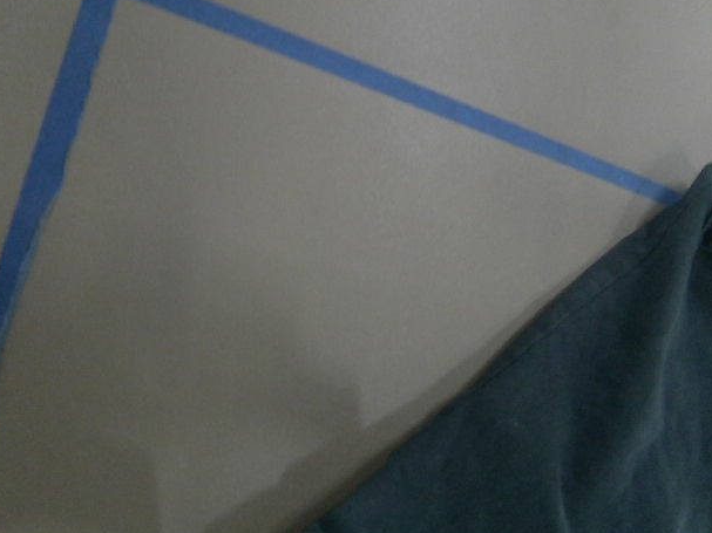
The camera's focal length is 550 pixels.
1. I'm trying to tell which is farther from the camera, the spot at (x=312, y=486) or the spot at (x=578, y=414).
The spot at (x=578, y=414)
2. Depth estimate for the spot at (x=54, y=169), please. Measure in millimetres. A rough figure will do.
166 millimetres
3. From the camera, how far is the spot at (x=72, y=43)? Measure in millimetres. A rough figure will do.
172 millimetres
